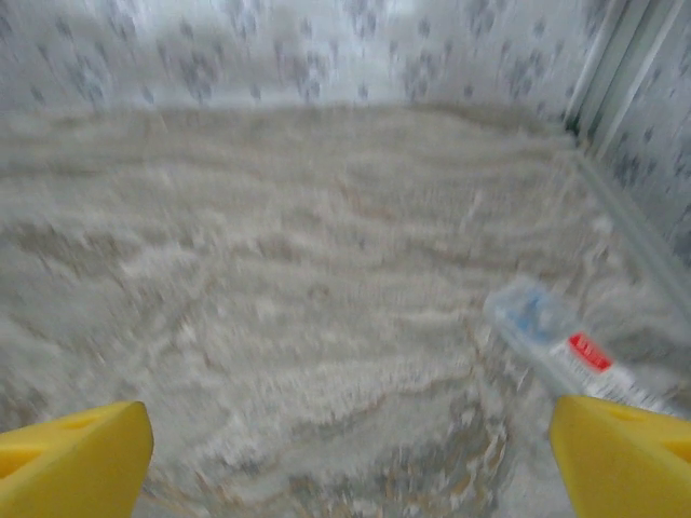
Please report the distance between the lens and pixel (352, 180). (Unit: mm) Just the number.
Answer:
371
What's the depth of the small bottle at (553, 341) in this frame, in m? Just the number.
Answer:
0.241
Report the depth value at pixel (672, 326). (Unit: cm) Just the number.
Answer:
27.1
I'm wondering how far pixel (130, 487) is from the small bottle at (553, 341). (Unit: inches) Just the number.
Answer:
8.9
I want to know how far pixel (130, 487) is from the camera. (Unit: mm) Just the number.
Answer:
86
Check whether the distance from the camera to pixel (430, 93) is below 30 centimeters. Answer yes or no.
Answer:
no
